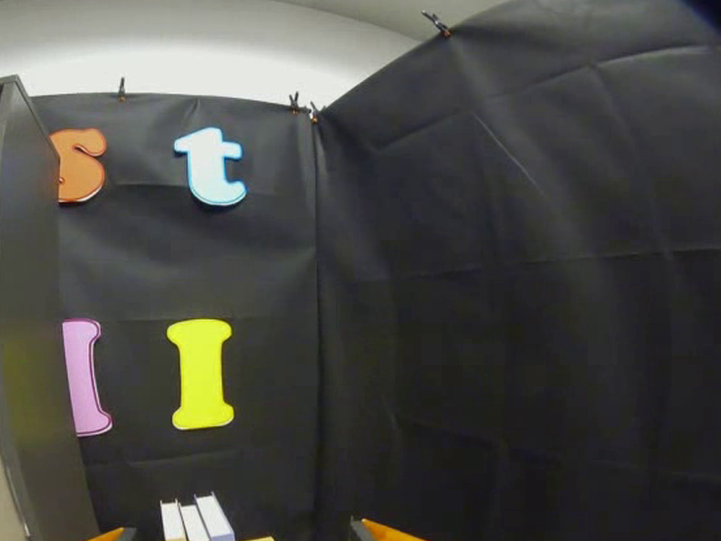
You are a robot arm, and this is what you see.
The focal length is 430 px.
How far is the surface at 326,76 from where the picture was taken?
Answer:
138.4 centimeters
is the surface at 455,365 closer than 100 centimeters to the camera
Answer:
yes
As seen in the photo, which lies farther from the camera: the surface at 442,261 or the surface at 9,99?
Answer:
the surface at 442,261
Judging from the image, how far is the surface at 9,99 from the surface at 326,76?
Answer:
123.2 centimeters
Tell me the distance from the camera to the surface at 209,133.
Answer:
102.9 centimeters
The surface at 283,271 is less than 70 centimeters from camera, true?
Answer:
no
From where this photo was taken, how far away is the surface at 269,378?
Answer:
99.5 centimeters
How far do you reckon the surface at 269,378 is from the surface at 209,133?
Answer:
75.5 centimeters
